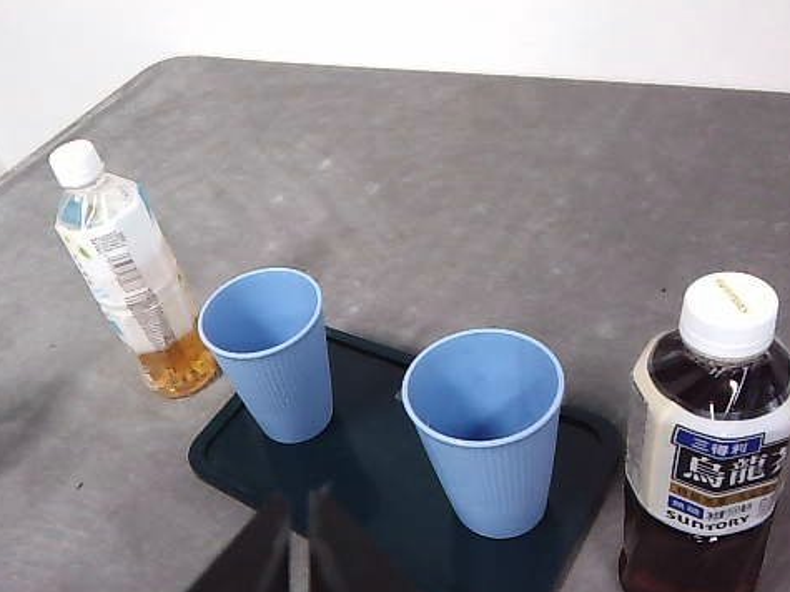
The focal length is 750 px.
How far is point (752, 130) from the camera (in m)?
0.65
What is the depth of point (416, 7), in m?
0.81
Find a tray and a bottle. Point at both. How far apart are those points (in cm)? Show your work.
Tray: pixel (499, 586), depth ≈ 42.5 cm
Bottle: pixel (107, 228), depth ≈ 48.3 cm
Offset in the image plane ≈ 31.7 cm
Depth offset = 48.3 − 42.5 = 5.8 cm
Distance = √(offset in the image plane² + depth offset²) = √(31.7² + 5.8²) = 32.2 cm
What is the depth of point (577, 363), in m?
0.53
